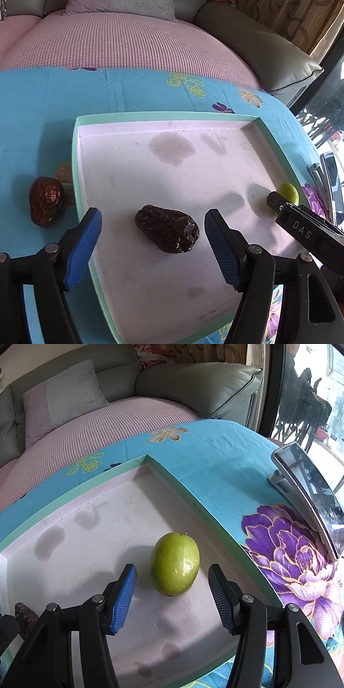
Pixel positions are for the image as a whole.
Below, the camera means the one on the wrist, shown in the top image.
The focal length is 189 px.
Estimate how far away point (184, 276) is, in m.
0.149
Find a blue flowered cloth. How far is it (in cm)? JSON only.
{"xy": [19, 116], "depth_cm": 19.7}
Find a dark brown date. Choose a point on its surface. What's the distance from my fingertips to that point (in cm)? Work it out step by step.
Where the fingertips would meet: pixel (151, 209), depth ≈ 13.1 cm
Dark brown date: pixel (166, 232), depth ≈ 14.1 cm
Ahead = object depth - fingertip depth = 14.1 - 13.1 = 1.0 cm
Right of the fingertips ≈ 1.3 cm
Down from the fingertips ≈ 2.2 cm
Total distance = √(ahead² + right² + down²) = √(1.0² + 1.3² + 2.2²) = 2.7 cm
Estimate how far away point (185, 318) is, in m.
0.126
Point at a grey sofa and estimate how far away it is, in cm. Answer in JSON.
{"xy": [255, 42], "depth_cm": 49.5}
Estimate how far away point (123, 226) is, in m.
0.164
